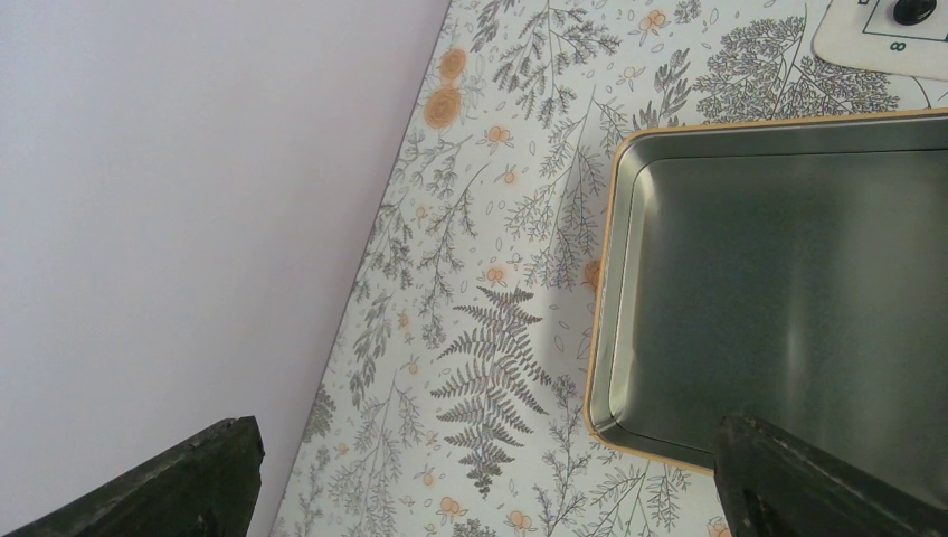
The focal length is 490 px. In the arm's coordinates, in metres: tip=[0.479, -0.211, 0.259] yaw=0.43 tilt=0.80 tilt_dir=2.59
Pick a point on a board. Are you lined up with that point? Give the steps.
Board: at (863, 41)
Where the gripper would land, going straight down: (683, 389)
Error right in the picture ≈ 0.117 m
Error up in the picture ≈ 0.197 m
Picture right, in the arm's axes = (cos(yaw), sin(yaw)) = (cos(0.43), sin(0.43)) = (0.909, 0.417)
Picture up, in the arm's axes = (-sin(yaw), cos(yaw)) = (-0.417, 0.909)
Move = error right × picture right + error up × picture up = 0.117 × (0.909, 0.417) + 0.197 × (-0.417, 0.909) = (0.024, 0.228) m
Target = tip + move = (0.479, -0.211) + (0.024, 0.228) = (0.503, 0.017) m
Distance to move = √(0.024² + 0.228²) = 0.229 m
Lined up (within 0.02 m)? 0.229 ≥ 0.02, so no
